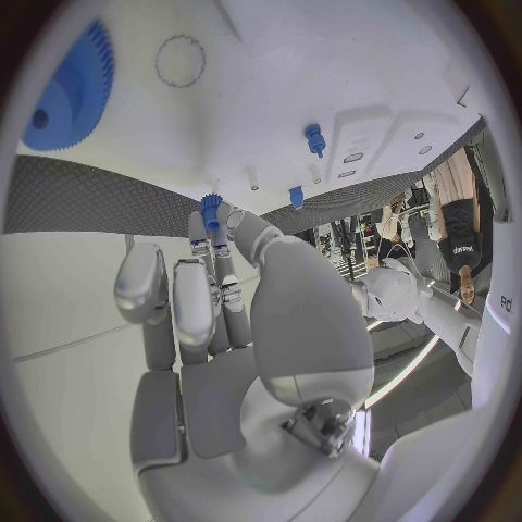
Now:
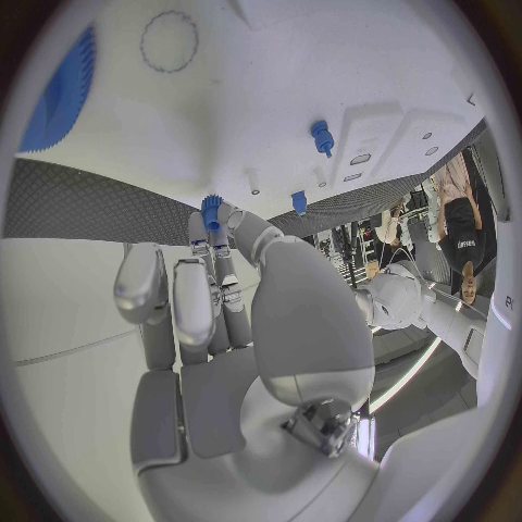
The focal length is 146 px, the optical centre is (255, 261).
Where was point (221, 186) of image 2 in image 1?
[221, 183]
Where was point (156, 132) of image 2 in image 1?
[166, 136]
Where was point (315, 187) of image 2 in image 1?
[311, 183]
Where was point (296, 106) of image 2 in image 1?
[290, 113]
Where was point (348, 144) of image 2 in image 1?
[340, 144]
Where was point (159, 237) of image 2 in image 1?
[164, 229]
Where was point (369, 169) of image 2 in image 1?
[362, 166]
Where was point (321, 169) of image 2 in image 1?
[316, 166]
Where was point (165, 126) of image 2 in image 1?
[175, 131]
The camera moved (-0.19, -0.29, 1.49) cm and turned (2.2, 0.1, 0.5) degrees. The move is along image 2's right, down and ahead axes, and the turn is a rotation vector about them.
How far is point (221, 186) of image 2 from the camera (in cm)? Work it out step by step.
Same point in image 1: (221, 183)
Lens distortion: too large to triangulate
Estimated depth: about 14.3 cm
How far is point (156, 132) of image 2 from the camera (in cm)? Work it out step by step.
Same point in image 1: (166, 136)
Lens distortion: too large to triangulate
Estimated depth: about 6.3 cm
